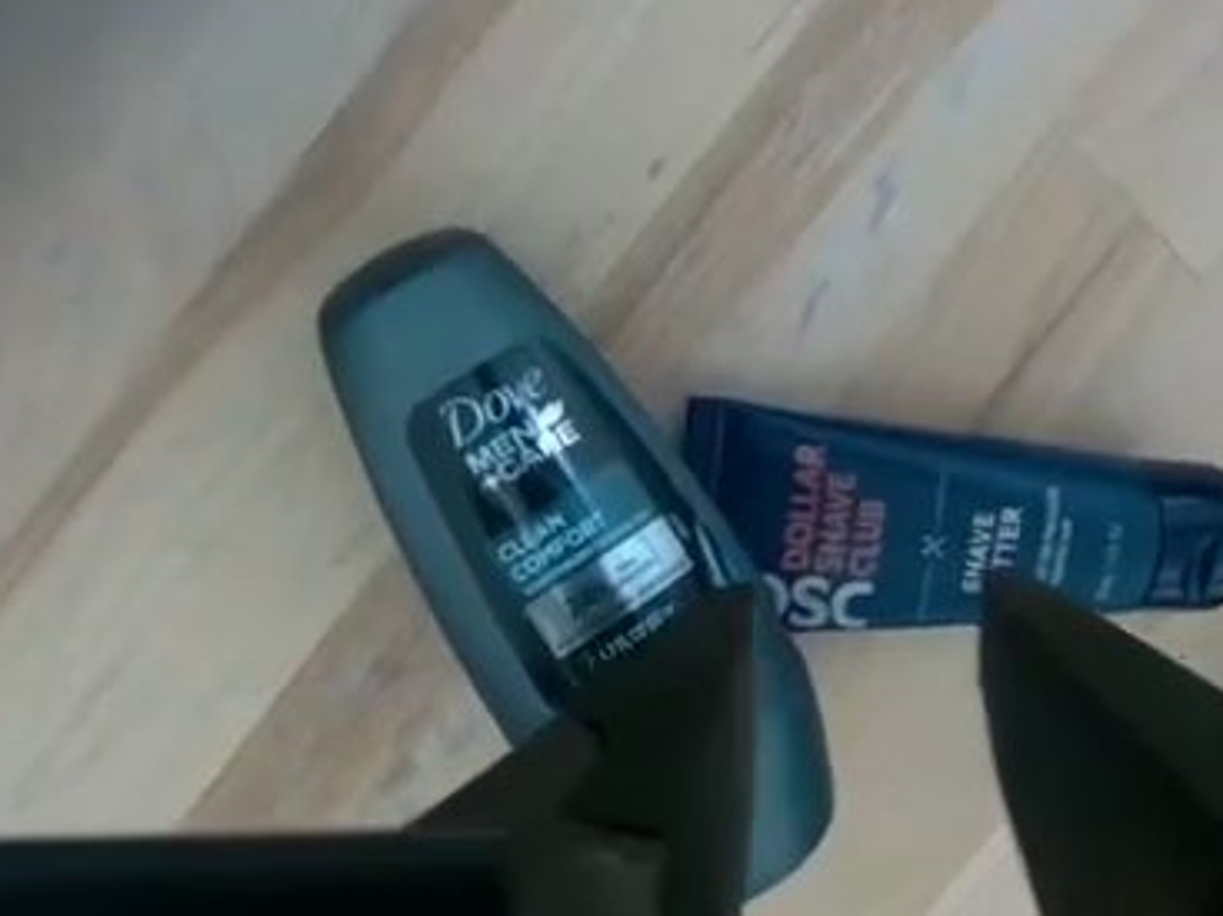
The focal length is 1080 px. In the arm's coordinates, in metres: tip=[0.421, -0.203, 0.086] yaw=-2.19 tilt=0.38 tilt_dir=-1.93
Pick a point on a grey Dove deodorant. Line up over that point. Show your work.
Grey Dove deodorant: pixel (521, 487)
Where the gripper would land: (694, 454)
Gap right in the picture: about -0.027 m
Gap up in the picture: about -0.001 m
Picture right, in the arm's axes = (cos(yaw), sin(yaw)) = (cos(-2.19), sin(-2.19)) = (-0.580, -0.814)
Picture up, in the arm's axes = (-sin(yaw), cos(yaw)) = (0.814, -0.580)
Move = gap right * picture right + gap up * picture up = -0.027 * (-0.580, -0.814) + (-0.001) * (0.814, -0.580) = (0.015, 0.023) m
New position = tip + move = (0.421, -0.203) + (0.015, 0.023) = (0.436, -0.180) m
Length of the move = sqrt(0.015^2 + 0.023^2) = 0.027 m
Lined up to begin with (within 0.02 m)? 0.027 >= 0.02, so no
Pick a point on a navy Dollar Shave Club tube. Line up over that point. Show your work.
Navy Dollar Shave Club tube: pixel (971, 541)
Where the gripper would land: (694, 454)
Gap right in the picture: about 0.051 m
Gap up in the picture: about -0.021 m
Picture right, in the arm's axes = (cos(yaw), sin(yaw)) = (cos(-2.19), sin(-2.19)) = (-0.580, -0.814)
Picture up, in the arm's axes = (-sin(yaw), cos(yaw)) = (0.814, -0.580)
Move = gap right * picture right + gap up * picture up = 0.051 * (-0.580, -0.814) + (-0.021) * (0.814, -0.580) = (-0.047, -0.029) m
New position = tip + move = (0.421, -0.203) + (-0.047, -0.029) = (0.374, -0.232) m
Length of the move = sqrt((-0.047)^2 + (-0.029)^2) = 0.055 m
Lined up to begin with (within 0.02 m)? 0.055 >= 0.02, so no
